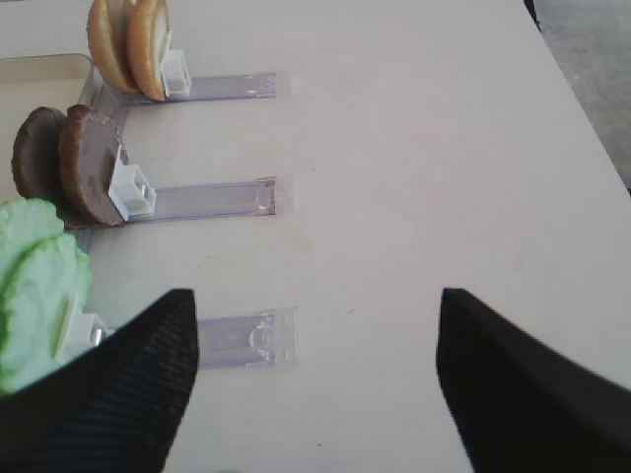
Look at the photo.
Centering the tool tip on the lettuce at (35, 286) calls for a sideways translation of fifteen centimetres left.
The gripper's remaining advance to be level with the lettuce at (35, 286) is thirteen centimetres.
